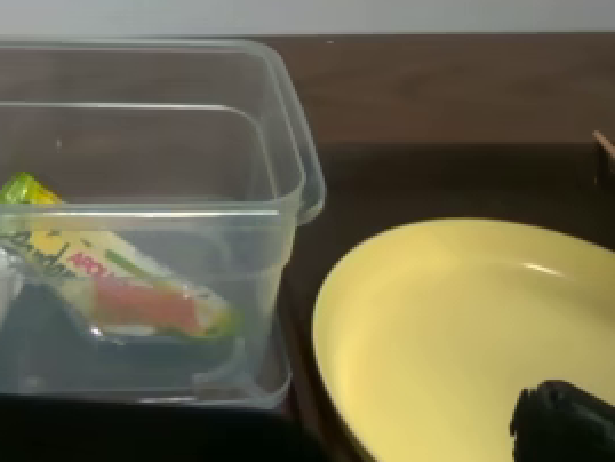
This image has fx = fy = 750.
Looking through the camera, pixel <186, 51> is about 32.9 centimetres away.
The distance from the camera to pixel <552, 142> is 50.6 centimetres.
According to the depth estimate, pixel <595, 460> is 8.2 centimetres from the camera.
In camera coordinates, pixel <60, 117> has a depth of 34.2 centimetres.
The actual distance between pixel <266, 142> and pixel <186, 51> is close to 5.9 centimetres.
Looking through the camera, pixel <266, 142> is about 31.7 centimetres away.
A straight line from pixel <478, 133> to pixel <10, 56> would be 31.6 centimetres long.
